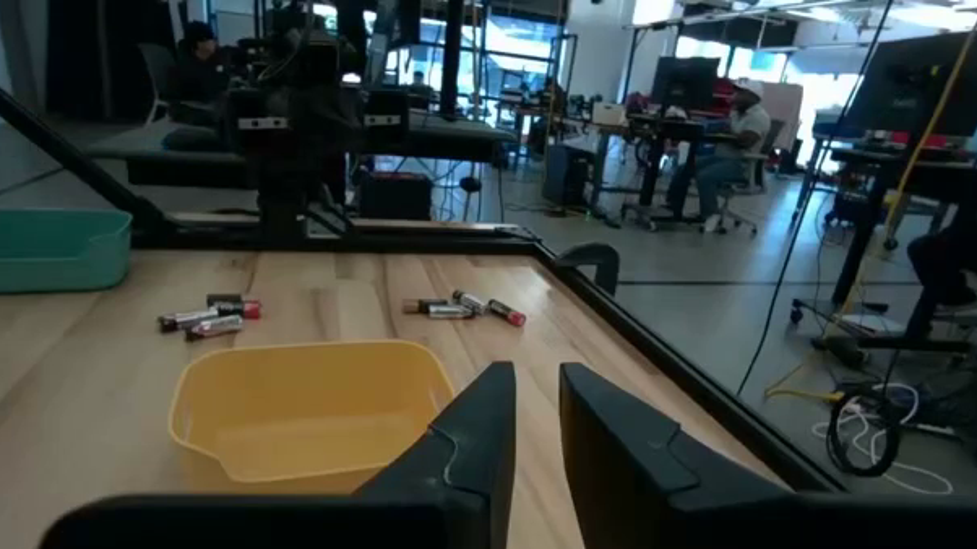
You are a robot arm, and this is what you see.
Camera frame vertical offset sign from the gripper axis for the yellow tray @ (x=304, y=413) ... down
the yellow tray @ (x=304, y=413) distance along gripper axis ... 8.8 inches
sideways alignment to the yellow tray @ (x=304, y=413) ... left by 5.4 inches
